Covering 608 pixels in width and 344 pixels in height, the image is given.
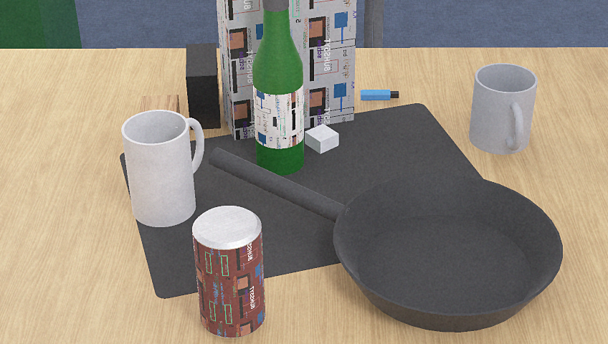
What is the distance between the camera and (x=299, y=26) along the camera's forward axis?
119.6 cm

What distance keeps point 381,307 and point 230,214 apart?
0.18 meters

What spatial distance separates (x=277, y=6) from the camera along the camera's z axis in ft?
3.55

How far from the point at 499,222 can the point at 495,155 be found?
15.6 centimetres

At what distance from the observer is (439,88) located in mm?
1370

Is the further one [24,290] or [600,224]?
[600,224]

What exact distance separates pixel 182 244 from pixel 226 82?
25.2cm

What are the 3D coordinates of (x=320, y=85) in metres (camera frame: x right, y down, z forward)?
(0.021, -0.112, 1.253)

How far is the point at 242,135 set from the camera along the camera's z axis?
4.134ft

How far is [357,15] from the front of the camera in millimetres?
3396

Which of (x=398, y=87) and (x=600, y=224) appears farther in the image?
(x=398, y=87)

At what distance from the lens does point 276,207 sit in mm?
1141

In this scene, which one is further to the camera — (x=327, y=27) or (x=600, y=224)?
(x=327, y=27)

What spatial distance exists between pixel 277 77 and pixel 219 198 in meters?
0.16

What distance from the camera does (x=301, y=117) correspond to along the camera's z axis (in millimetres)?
1168

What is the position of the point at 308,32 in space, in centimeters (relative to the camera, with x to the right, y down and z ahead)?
(0.6, -17.4, 120.5)

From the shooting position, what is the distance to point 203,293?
94.0 cm

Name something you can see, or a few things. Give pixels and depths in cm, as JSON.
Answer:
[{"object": "bottle", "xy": [278, 94], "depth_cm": 112.9}, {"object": "can", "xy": [229, 271], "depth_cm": 90.9}]
